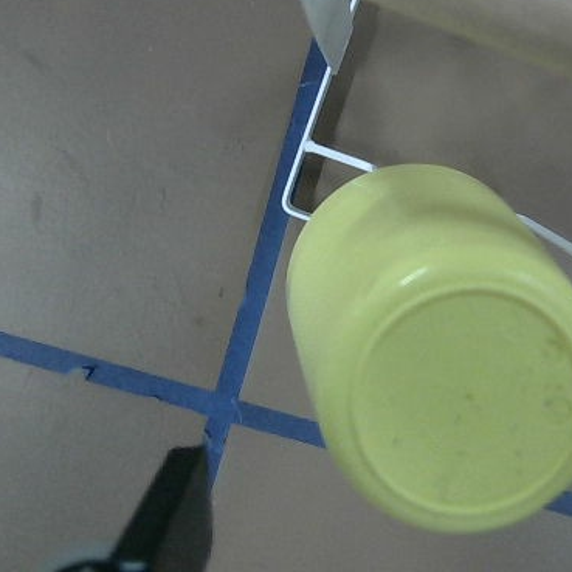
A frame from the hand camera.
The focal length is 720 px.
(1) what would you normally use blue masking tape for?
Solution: it's normally used for marking lines or masking off edges when painting.
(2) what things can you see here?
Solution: upside-down yellow-green cup, white wire rack, blue tape, dark gripper part
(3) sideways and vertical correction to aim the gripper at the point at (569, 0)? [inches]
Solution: right 0.8 inches; up 3.7 inches
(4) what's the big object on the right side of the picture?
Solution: it's a yellow-green cup turned upside down.
